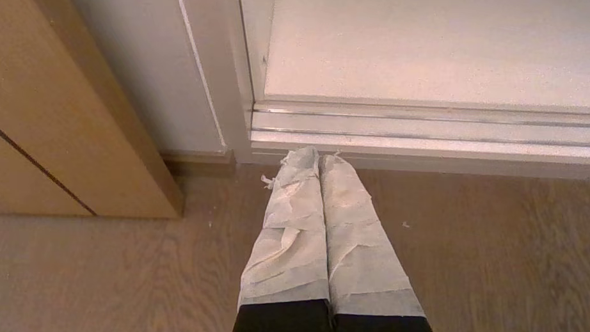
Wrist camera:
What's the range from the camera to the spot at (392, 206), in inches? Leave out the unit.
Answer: 30.6
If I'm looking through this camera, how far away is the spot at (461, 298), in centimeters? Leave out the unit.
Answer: 69.8
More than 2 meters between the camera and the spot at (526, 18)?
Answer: nope
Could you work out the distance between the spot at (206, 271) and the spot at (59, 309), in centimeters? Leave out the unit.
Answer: 25.7
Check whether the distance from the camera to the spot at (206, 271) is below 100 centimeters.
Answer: yep
